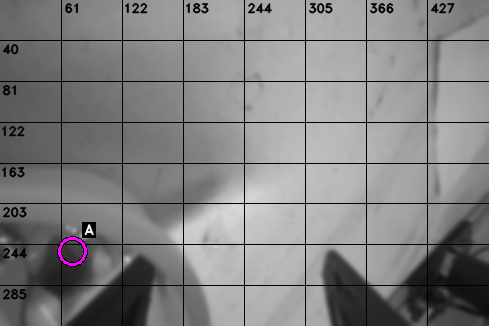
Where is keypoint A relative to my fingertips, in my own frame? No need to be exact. 78 mm left / 3 mm up / 5 mm forward.
